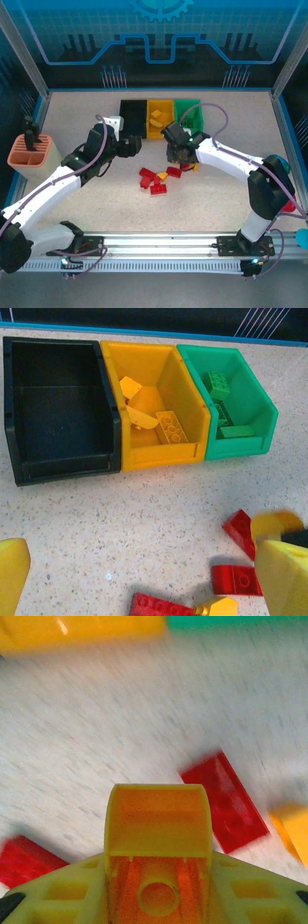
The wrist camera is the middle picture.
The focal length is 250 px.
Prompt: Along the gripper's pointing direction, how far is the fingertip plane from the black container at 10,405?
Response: The black container at 10,405: 7.4 inches.

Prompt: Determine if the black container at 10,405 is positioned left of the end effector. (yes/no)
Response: yes

